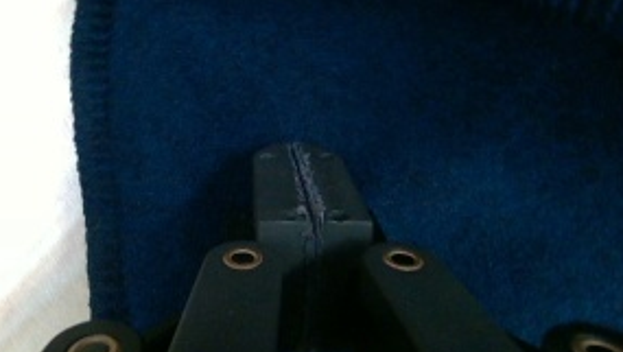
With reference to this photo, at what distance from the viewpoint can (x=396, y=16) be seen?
0.330 ft

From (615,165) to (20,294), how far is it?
0.437 feet

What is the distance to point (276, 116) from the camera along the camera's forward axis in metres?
0.100

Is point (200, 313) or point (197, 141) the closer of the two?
point (200, 313)

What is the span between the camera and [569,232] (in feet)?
0.346

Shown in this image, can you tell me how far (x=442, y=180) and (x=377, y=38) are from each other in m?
0.033

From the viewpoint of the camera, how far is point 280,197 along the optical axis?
0.270 ft

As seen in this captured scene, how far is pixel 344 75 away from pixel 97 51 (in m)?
0.051

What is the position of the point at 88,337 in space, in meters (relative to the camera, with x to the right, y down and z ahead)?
(-0.028, 0.021, 0.058)

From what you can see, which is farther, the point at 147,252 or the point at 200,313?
the point at 147,252

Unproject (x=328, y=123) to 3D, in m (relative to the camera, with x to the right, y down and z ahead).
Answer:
(0.003, -0.011, 0.101)

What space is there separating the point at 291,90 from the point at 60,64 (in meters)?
0.054

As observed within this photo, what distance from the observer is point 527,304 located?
0.105 m

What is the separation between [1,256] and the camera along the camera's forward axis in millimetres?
103

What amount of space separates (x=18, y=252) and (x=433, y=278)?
9.2cm

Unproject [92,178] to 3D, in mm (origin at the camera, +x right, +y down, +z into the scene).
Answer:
(-44, 0, 90)

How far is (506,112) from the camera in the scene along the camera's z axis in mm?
104

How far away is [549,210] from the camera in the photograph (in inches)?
4.12

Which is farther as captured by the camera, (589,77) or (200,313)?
(589,77)

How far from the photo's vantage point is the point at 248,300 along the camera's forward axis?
63 mm

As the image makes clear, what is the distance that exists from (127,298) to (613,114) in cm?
10.5
